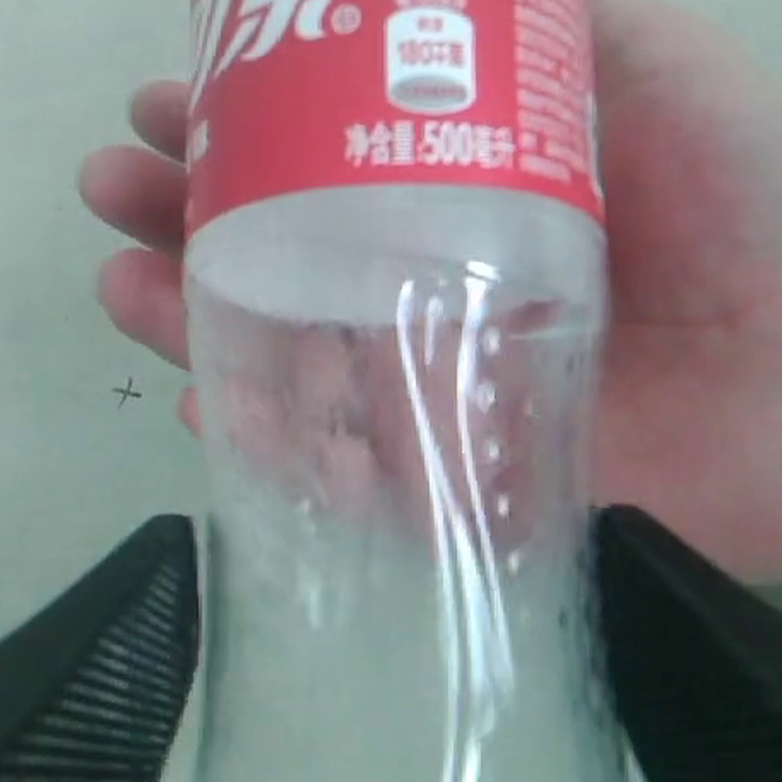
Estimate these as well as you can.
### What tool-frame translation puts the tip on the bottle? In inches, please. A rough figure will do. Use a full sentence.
Expressed in the hand's own frame, the displacement to the bottle is 0 inches left, 2 inches up and 0 inches forward.

